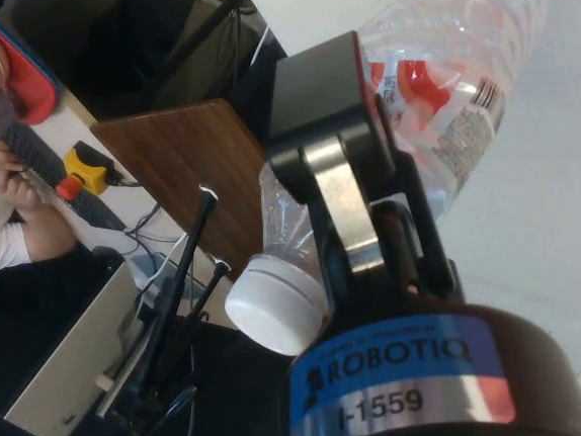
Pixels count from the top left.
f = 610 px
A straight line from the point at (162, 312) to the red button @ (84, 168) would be thirty-six centimetres long.
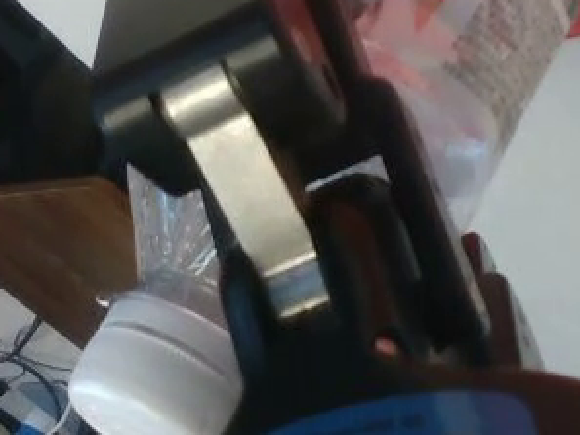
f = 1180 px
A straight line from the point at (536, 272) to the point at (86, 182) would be thirty-nine centimetres long.
